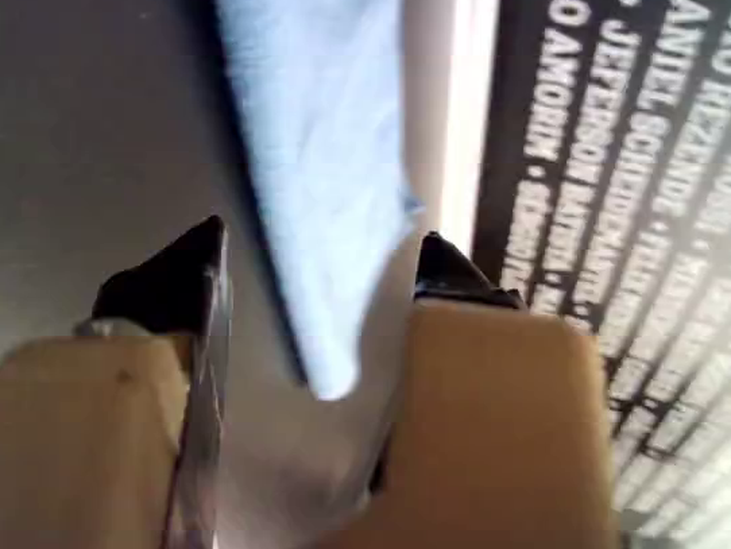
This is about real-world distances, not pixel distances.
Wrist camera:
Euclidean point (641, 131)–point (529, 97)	103 mm
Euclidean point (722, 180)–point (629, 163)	80 mm
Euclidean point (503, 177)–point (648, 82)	185 mm
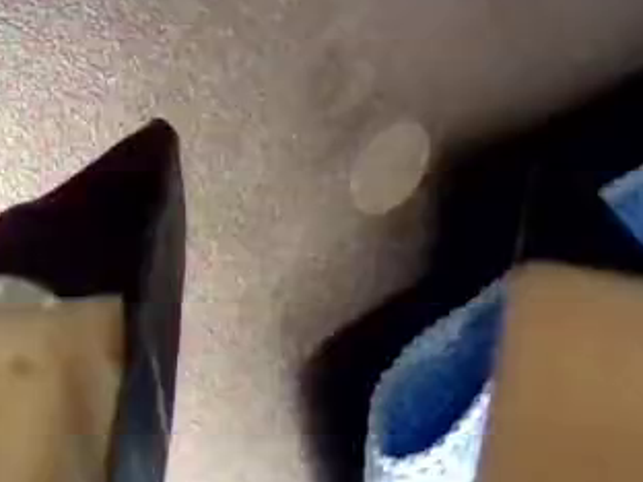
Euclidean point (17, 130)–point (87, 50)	12 mm
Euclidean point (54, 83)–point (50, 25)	7 mm
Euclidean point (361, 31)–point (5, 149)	48 mm
